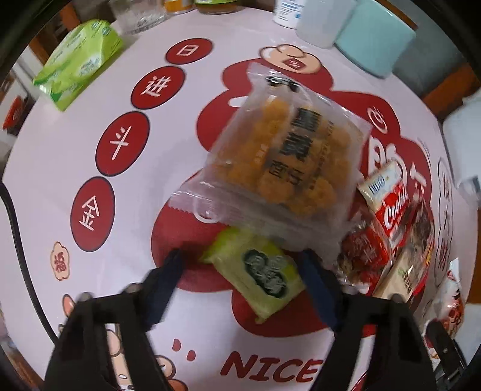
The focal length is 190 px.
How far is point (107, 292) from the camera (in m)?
0.110
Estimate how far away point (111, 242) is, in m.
0.118
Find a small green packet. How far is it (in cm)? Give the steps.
Position in the image: (249, 261)
Edge pixels: (233, 286), (277, 247)
Size in the image = sqrt((277 - 233)^2 + (286 - 247)^2) = 59 px
Real size: about 3.6 cm
Depth = focal length * real size / size in the image = 190 * 3.6 / 59 = 11.6 cm
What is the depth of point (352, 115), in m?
0.119
